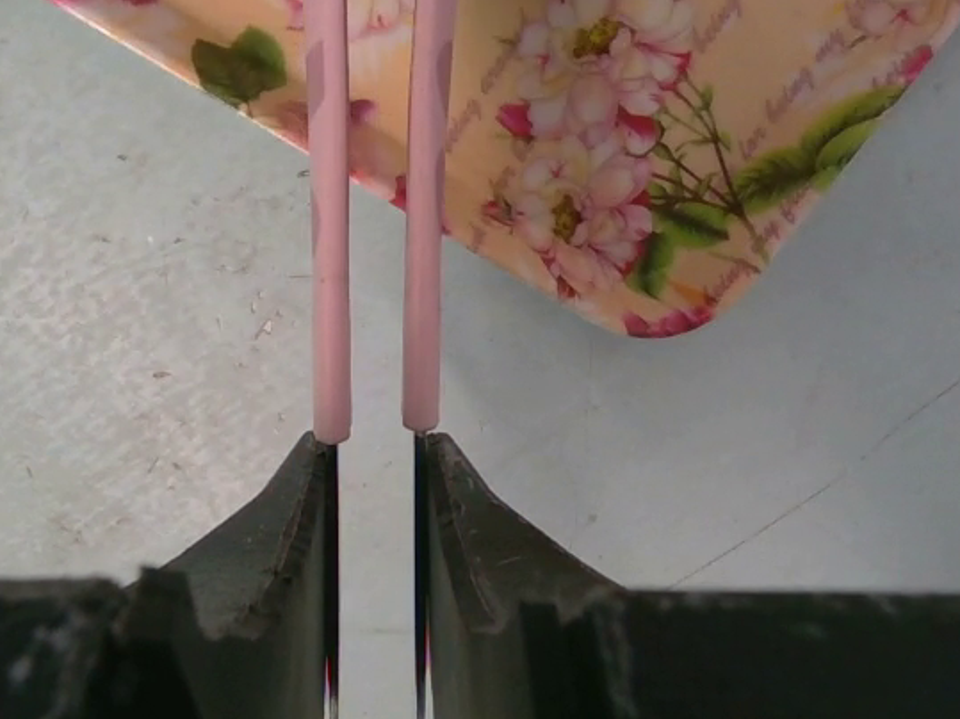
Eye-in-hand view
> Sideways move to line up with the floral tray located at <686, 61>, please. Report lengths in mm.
Probably 66 millimetres right.
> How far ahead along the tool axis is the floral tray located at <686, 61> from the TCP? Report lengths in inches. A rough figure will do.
About 3 inches.
